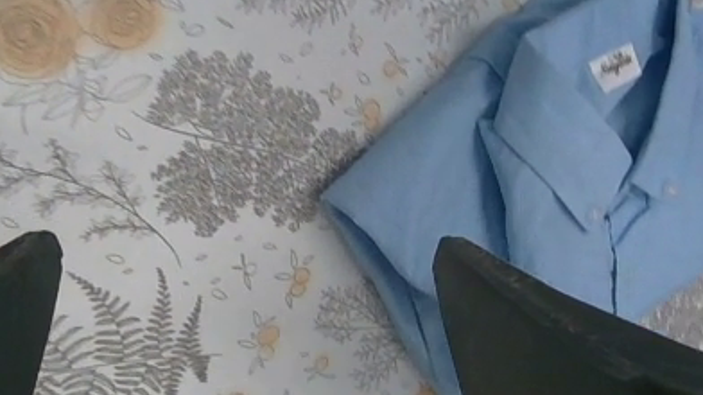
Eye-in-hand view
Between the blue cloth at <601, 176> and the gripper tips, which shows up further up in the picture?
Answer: the blue cloth at <601, 176>
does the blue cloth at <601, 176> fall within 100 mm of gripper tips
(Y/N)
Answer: N
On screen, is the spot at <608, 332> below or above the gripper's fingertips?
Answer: below
